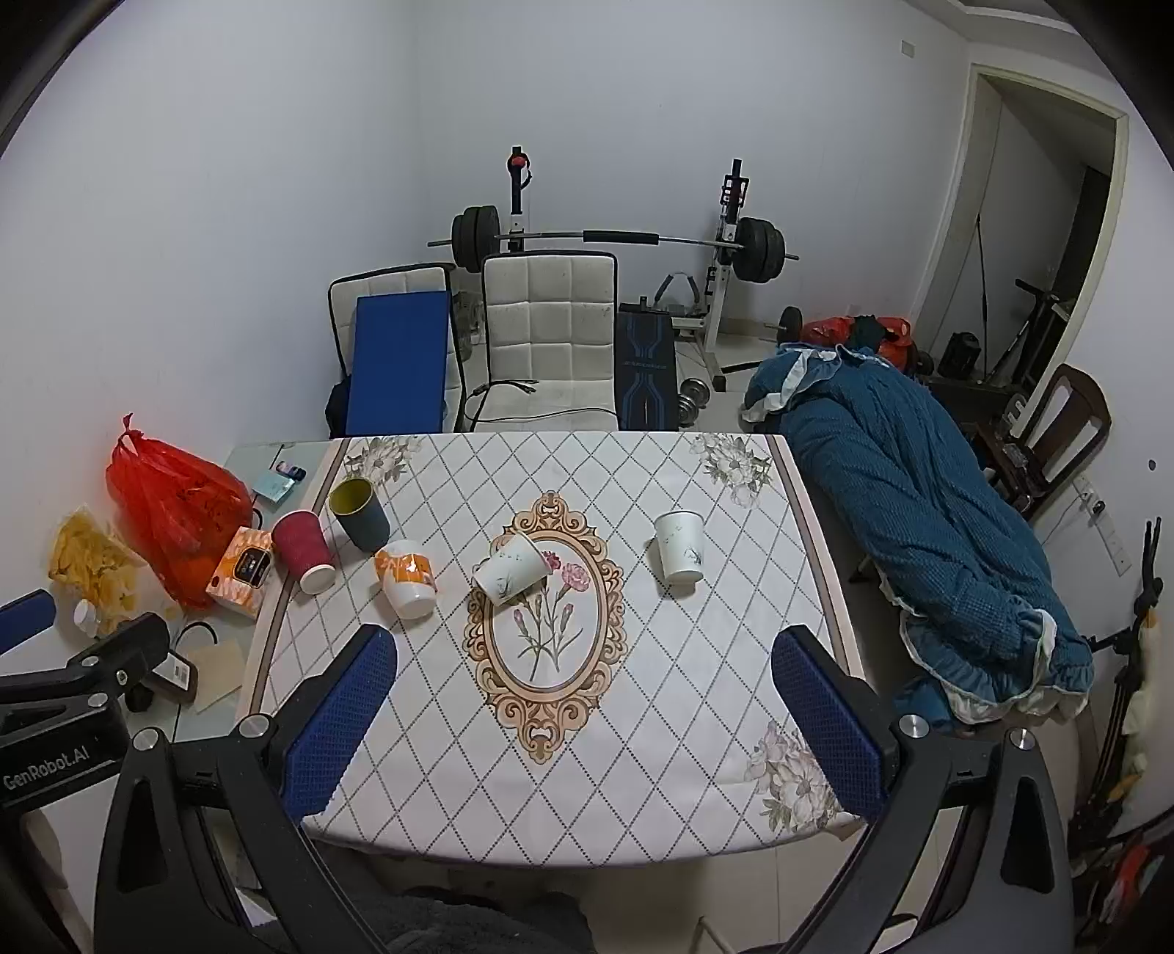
- Once the picture is given a quarter turn to the right, is the white paper cup at (510,568) positioned lower or higher than the red paper cup at (304,550)?
- lower
- Of left or right, which half of the picture lacks the dark green cup at (359,513)?
- right
- In the picture, if the red paper cup at (304,550) slid a little to the right, would the sideways gap between the red paper cup at (304,550) and the white paper cup at (510,568) widen?
- no
